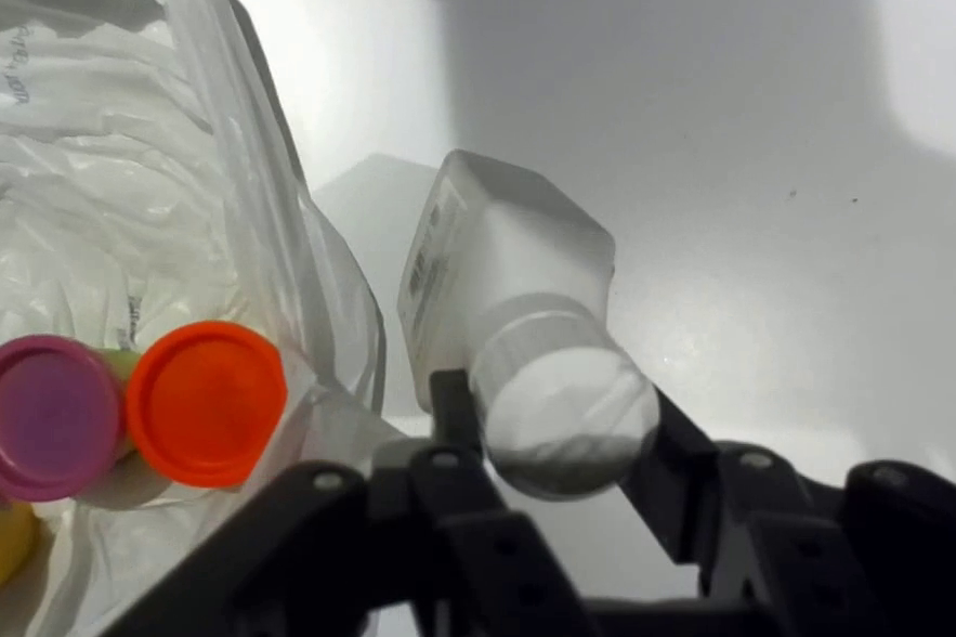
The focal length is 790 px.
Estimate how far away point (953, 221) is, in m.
0.29
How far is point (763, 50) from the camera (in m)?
0.29
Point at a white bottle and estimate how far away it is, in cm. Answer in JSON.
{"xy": [511, 256], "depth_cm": 17.2}
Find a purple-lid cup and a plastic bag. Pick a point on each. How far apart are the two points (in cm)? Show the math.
Purple-lid cup: pixel (44, 440), depth ~ 24.4 cm
Plastic bag: pixel (1, 172), depth ~ 28.2 cm
Gap across the image ~ 9.5 cm
Depth gap = 28.2 - 24.4 = 3.8 cm
Straight-line distance = sqrt(gap across the image**2 + depth gap**2) = sqrt(9.5**2 + 3.8**2) = 10.2 cm
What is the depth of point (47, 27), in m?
0.28
